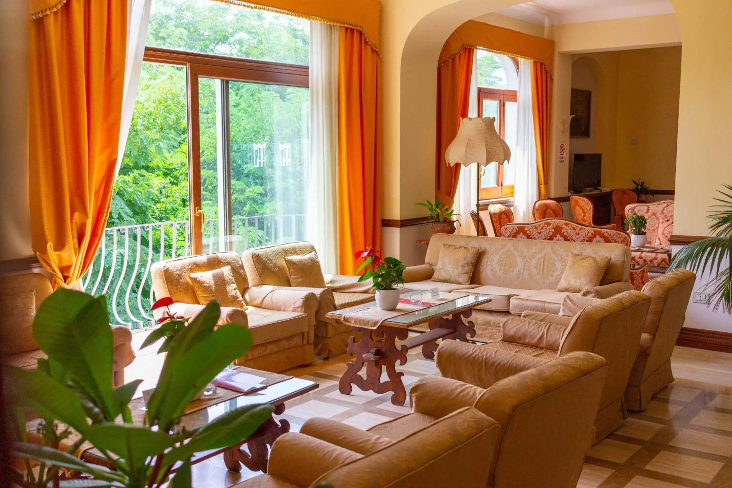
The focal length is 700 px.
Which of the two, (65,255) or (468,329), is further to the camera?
(468,329)

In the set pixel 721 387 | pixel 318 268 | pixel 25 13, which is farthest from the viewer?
pixel 318 268

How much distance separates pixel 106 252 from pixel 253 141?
157cm

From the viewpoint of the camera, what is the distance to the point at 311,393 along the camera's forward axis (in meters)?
4.61

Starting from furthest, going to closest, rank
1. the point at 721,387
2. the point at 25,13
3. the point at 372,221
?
the point at 372,221 > the point at 721,387 > the point at 25,13

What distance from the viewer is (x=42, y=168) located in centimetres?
426

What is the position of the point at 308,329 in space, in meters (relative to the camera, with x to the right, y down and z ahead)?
(-0.43, 0.63, 5.15)

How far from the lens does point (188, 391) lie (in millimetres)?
1052

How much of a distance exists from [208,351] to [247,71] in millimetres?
5227

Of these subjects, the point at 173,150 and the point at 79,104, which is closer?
the point at 79,104

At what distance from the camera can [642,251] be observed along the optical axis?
6855mm

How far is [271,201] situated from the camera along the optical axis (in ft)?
20.6

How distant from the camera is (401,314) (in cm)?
455

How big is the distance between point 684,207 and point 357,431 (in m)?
4.38

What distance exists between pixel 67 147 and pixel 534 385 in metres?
3.44

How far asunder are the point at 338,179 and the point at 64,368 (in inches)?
223

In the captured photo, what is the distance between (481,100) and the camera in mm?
8867

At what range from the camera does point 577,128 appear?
35.5 ft

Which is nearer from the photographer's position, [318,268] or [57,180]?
[57,180]

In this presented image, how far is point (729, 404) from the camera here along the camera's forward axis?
443 centimetres

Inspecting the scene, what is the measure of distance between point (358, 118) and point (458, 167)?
164 centimetres

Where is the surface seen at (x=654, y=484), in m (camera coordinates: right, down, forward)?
(1.37, 1.14, 3.30)

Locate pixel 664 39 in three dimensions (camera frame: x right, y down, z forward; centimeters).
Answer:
(367, -251, 857)
